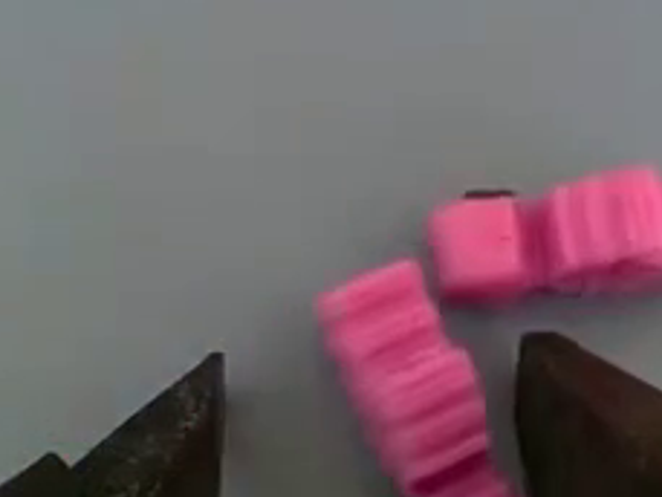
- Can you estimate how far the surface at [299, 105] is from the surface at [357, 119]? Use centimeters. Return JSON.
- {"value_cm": 0.8}
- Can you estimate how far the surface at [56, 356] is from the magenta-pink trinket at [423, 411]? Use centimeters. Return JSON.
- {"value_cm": 4.3}
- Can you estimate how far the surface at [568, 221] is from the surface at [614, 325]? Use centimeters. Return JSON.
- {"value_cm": 1.7}
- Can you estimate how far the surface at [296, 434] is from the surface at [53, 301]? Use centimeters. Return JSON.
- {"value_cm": 3.2}
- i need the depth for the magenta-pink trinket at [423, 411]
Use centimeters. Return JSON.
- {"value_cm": 9.7}
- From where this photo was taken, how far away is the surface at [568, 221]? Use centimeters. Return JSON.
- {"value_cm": 10.5}
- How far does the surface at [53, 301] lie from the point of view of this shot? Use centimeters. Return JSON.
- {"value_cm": 10.9}
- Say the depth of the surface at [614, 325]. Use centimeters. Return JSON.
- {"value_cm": 11.4}
